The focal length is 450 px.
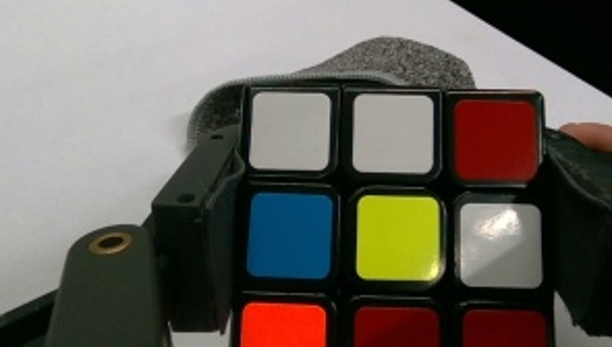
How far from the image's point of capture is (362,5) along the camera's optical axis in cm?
40.3

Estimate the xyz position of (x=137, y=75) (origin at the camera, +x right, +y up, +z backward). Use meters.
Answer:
(-0.095, 0.056, -0.261)

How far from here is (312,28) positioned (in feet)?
1.155

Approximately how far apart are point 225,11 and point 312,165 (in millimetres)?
281

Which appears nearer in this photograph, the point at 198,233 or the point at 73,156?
the point at 198,233

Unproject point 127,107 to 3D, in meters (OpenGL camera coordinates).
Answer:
(-0.093, 0.035, -0.242)

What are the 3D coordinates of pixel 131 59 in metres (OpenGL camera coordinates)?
(-0.102, 0.067, -0.268)

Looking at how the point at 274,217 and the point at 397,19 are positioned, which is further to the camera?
the point at 397,19

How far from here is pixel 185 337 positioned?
17.2cm

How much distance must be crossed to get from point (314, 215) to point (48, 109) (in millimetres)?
195

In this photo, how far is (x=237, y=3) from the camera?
34.7 cm

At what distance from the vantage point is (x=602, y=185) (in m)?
0.064

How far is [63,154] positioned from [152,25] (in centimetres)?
12.2

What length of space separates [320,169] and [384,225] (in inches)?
0.62

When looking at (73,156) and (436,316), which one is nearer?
(436,316)

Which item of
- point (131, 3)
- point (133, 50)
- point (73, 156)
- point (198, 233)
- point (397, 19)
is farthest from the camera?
point (397, 19)

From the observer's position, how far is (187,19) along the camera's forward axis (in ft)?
1.024

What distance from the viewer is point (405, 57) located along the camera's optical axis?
0.233m

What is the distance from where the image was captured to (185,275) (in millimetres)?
76

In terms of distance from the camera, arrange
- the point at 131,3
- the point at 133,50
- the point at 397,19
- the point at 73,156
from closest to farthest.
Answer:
the point at 73,156 < the point at 133,50 < the point at 131,3 < the point at 397,19

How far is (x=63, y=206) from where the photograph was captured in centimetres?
19.4

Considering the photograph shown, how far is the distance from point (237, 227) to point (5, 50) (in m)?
0.229
